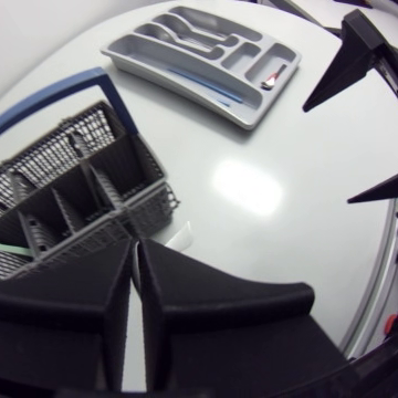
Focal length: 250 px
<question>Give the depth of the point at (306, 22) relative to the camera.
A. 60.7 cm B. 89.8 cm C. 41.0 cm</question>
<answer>A.</answer>
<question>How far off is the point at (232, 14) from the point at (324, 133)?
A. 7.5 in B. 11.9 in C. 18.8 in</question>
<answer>C.</answer>
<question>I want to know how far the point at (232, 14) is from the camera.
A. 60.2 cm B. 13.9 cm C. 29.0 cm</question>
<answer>A.</answer>
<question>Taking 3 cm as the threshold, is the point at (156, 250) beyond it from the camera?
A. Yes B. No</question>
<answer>A.</answer>
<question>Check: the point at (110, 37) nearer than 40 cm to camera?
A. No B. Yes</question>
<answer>A.</answer>
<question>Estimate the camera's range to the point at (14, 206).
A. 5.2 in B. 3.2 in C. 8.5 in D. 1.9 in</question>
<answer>C.</answer>
